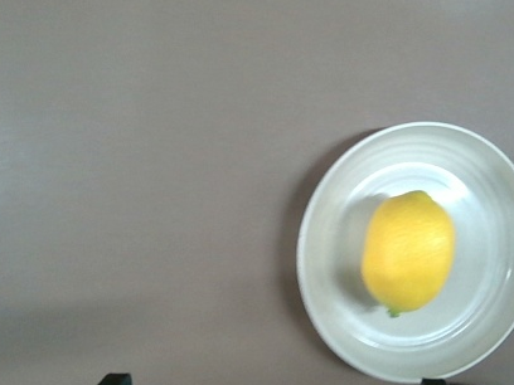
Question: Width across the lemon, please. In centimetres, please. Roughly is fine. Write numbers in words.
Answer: six centimetres

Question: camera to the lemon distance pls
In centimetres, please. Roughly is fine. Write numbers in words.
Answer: thirty-two centimetres

